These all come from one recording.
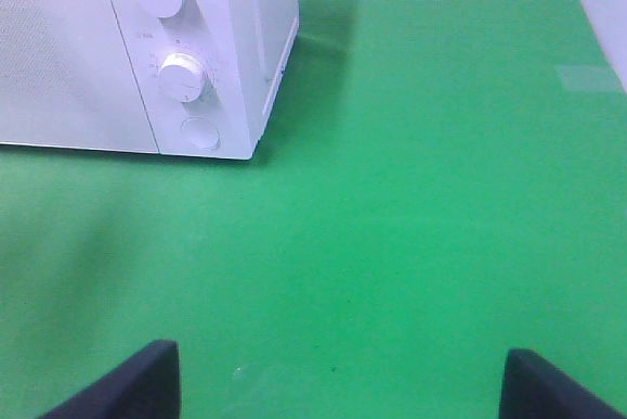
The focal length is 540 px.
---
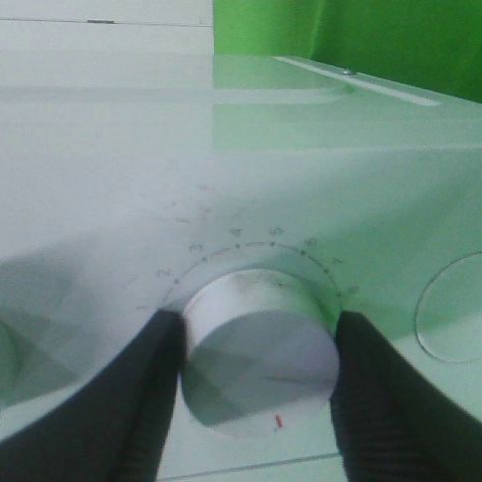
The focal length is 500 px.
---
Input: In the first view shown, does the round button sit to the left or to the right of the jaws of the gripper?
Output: left
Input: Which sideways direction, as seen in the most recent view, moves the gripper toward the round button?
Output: right
